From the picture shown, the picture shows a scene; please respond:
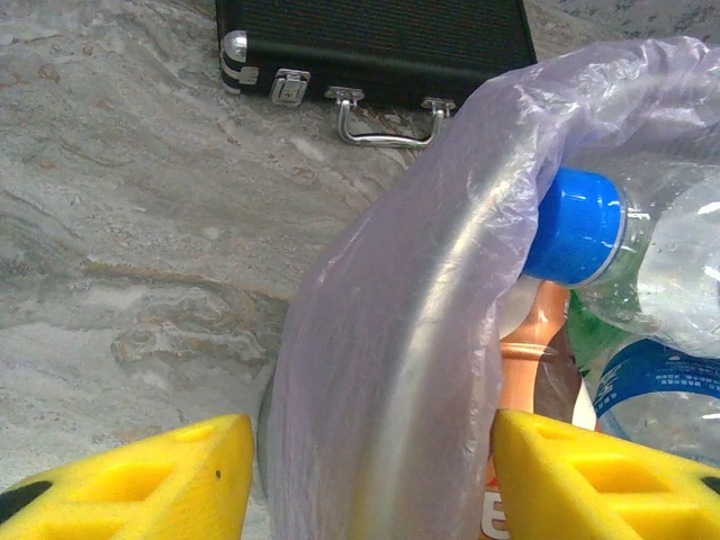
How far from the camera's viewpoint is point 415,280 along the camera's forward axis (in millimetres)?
77

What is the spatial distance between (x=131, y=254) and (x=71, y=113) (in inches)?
4.61

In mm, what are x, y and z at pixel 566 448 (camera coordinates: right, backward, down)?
(33, -71, 29)

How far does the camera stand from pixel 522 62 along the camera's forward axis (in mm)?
421

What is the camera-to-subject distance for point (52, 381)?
0.936ft

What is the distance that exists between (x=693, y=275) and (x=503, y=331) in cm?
5.0

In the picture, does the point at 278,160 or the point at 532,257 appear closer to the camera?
the point at 532,257

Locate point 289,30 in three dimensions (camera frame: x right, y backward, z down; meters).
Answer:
(-0.058, -0.335, -0.183)

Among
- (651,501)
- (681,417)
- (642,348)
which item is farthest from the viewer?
(642,348)

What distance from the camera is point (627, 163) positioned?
12.4 centimetres

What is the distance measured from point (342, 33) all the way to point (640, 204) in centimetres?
31.0

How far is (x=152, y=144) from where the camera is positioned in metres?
0.343

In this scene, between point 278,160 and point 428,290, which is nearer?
point 428,290

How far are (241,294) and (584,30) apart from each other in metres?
0.562

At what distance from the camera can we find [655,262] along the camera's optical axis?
4.43 inches

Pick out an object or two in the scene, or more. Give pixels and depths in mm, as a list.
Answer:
- bin [433,304]: 76 mm

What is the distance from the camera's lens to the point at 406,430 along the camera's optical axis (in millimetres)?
74

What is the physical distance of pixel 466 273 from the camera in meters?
0.078
